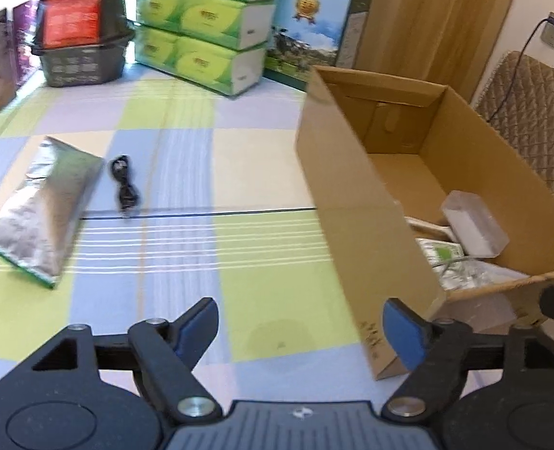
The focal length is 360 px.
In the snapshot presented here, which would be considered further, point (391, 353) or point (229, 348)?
point (229, 348)

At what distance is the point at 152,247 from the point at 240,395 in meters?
0.17

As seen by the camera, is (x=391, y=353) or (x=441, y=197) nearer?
(x=391, y=353)

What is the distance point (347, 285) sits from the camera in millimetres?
333

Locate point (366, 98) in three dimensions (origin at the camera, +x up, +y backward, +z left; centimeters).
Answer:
(17.0, -44.9, -11.9)

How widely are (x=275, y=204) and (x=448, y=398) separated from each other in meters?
0.37

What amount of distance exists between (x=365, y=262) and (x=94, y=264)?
0.844 ft

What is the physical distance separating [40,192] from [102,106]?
0.27 m

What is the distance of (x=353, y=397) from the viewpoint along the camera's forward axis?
0.27 meters

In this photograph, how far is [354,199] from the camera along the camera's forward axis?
306mm

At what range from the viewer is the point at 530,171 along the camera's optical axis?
32.3 centimetres

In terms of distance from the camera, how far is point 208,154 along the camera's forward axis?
468mm

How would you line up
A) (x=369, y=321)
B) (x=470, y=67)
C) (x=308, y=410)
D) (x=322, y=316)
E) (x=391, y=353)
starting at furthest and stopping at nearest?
(x=470, y=67)
(x=322, y=316)
(x=369, y=321)
(x=391, y=353)
(x=308, y=410)

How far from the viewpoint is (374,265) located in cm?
27.5

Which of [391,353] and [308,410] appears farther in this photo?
[391,353]

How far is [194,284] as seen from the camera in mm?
328

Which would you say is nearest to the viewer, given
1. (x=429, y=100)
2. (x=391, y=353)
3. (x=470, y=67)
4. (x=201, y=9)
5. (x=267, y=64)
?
(x=391, y=353)

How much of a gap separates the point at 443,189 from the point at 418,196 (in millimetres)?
52

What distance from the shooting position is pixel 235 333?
298 millimetres

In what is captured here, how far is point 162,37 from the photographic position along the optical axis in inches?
22.58

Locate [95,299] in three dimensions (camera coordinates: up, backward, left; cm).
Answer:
(-6.9, -29.5, 16.8)

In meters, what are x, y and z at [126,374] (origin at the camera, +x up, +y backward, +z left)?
(-0.117, -0.245, 0.119)

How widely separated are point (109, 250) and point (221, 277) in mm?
120
